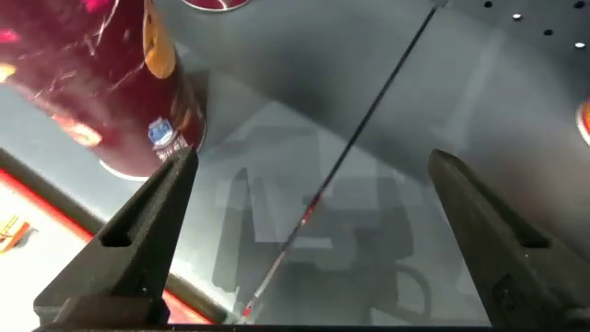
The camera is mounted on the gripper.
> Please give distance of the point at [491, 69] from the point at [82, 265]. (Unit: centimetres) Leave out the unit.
29
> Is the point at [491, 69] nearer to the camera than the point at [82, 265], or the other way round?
point at [82, 265]
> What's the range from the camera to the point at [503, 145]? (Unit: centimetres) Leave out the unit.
22
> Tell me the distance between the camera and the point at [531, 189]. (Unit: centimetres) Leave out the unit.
21
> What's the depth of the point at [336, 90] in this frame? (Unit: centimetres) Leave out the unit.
23
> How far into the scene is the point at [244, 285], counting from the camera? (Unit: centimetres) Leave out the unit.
17
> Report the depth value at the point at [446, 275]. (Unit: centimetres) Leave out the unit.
18
